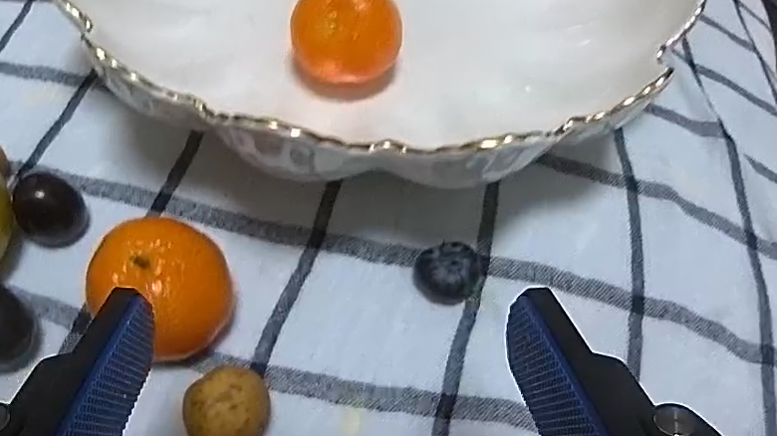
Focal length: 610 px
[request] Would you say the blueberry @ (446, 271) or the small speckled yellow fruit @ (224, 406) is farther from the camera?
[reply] The blueberry
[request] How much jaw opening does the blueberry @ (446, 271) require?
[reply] 0.023 m
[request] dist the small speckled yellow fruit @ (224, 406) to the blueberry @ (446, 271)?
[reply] 0.084 m
